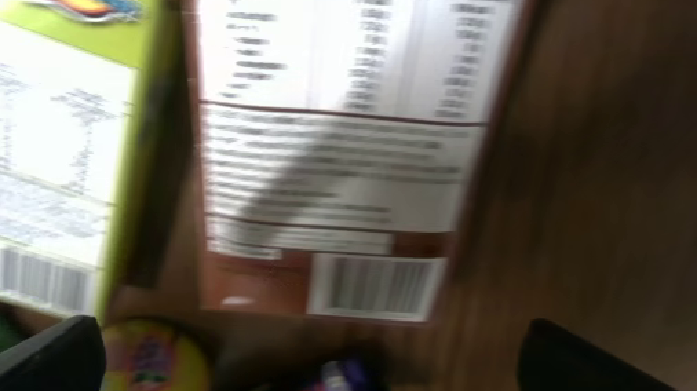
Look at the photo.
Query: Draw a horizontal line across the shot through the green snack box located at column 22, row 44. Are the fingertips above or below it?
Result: below
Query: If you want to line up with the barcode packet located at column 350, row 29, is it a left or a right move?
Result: right
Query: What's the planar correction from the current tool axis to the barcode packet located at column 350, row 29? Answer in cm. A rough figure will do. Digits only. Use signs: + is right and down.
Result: [1, -6]
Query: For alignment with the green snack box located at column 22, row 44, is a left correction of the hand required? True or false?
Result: true
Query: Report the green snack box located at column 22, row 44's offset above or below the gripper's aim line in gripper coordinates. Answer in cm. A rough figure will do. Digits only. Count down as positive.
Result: -5
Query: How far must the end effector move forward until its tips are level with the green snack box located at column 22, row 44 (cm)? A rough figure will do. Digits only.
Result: 4
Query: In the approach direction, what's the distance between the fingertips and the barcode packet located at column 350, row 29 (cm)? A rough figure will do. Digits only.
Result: 3
